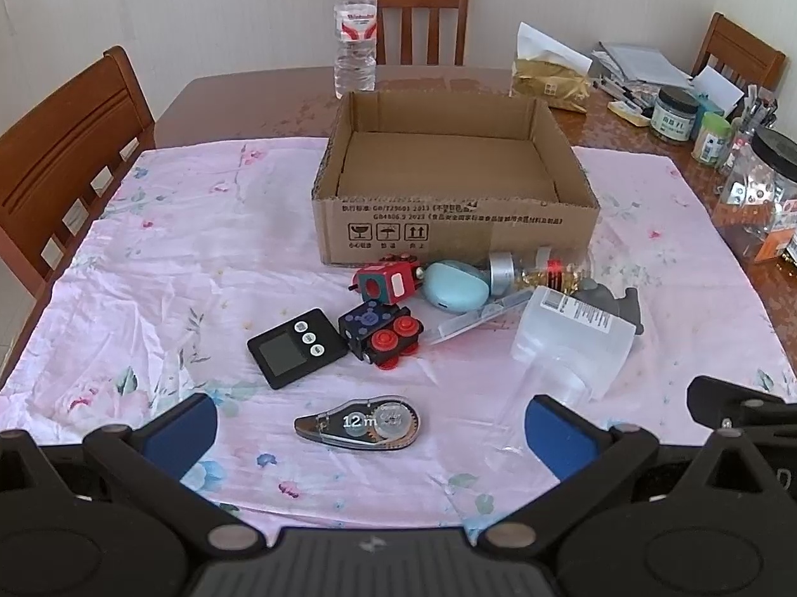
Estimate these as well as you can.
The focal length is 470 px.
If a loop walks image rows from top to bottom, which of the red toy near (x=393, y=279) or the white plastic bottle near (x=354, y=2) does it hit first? the white plastic bottle
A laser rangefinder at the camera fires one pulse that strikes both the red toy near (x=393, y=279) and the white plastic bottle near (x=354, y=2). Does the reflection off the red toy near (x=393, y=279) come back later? no
